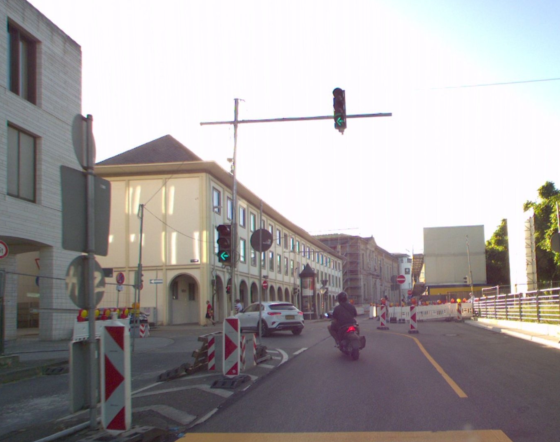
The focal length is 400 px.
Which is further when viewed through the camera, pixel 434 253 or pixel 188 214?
pixel 434 253

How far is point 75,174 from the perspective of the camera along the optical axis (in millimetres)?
5205

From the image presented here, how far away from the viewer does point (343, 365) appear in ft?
27.5

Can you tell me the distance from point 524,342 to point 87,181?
11.9m

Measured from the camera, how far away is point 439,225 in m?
37.7

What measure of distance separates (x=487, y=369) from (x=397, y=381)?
2.09 m

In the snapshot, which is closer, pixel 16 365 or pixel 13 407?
pixel 13 407

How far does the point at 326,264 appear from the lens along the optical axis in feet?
230

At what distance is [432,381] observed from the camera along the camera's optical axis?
20.6 ft

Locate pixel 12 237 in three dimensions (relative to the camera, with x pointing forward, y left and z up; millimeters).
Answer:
(16781, 8938, -771)

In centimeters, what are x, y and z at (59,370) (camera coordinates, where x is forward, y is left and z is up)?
(942, 451, -318)

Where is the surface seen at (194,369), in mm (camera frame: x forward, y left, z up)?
(8600, 1728, -3054)

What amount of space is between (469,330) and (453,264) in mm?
22181

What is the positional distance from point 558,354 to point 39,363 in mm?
12002

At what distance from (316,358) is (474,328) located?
1065 cm

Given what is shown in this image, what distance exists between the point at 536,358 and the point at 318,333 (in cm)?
1074

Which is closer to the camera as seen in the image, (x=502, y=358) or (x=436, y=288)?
(x=502, y=358)

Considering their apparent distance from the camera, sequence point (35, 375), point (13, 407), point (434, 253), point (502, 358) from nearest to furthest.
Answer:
point (13, 407) → point (502, 358) → point (35, 375) → point (434, 253)

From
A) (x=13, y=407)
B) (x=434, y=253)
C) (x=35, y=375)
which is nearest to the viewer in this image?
(x=13, y=407)

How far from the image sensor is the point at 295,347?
12.3 metres

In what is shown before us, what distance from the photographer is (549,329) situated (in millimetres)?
11358

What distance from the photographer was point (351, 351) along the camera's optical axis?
912cm

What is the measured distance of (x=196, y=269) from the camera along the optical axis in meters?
31.1
